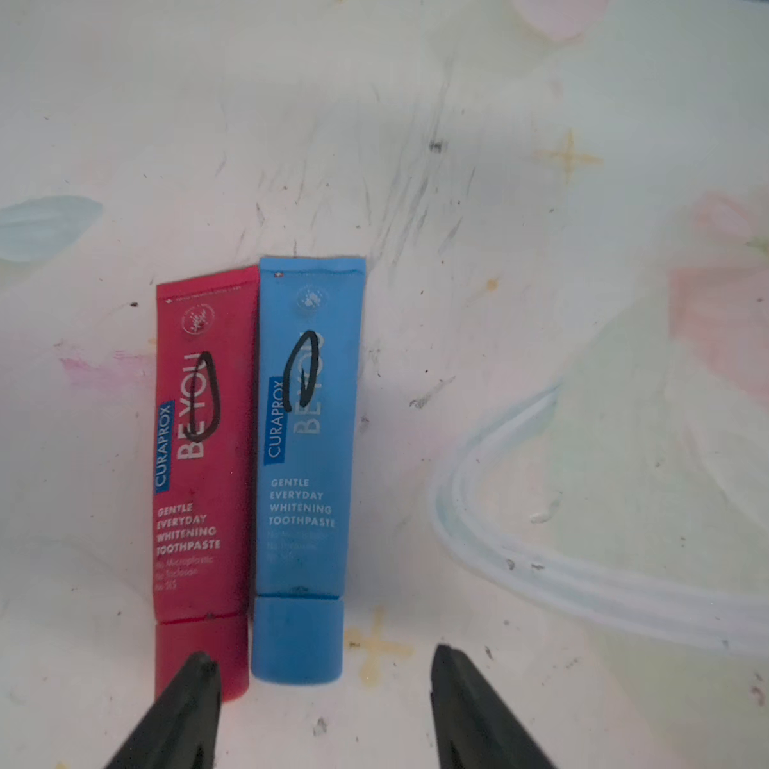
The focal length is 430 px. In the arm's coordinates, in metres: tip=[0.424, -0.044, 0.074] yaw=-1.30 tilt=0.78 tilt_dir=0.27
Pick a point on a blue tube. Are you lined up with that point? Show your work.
Blue tube: pixel (309, 289)
Going straight down, the gripper lands at: (328, 617)
Error right in the image: about -0.006 m
Error up in the image: about 0.112 m
Image right, in the arm's axes = (cos(yaw), sin(yaw)) = (cos(-1.30), sin(-1.30)) = (0.267, -0.964)
Image up, in the arm's axes = (-sin(yaw), cos(yaw)) = (0.964, 0.267)
Move = error right * image right + error up * image up = -0.006 * (0.267, -0.964) + 0.112 * (0.964, 0.267) = (0.106, 0.036) m
New position = tip + move = (0.424, -0.044) + (0.106, 0.036) = (0.530, -0.008) m
Length of the move = sqrt(0.106^2 + 0.036^2) = 0.112 m
Lined up (within 0.02 m)? 0.112 >= 0.02, so no
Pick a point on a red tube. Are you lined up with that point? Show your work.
Red tube: pixel (207, 308)
Going straight down, the gripper lands at: (328, 617)
Error right in the image: about -0.049 m
Error up in the image: about 0.108 m
Image right, in the arm's axes = (cos(yaw), sin(yaw)) = (cos(-1.30), sin(-1.30)) = (0.267, -0.964)
Image up, in the arm's axes = (-sin(yaw), cos(yaw)) = (0.964, 0.267)
Move = error right * image right + error up * image up = -0.049 * (0.267, -0.964) + 0.108 * (0.964, 0.267) = (0.091, 0.076) m
New position = tip + move = (0.424, -0.044) + (0.091, 0.076) = (0.515, 0.032) m
Length of the move = sqrt(0.091^2 + 0.076^2) = 0.119 m
Lined up (within 0.02 m)? 0.119 >= 0.02, so no
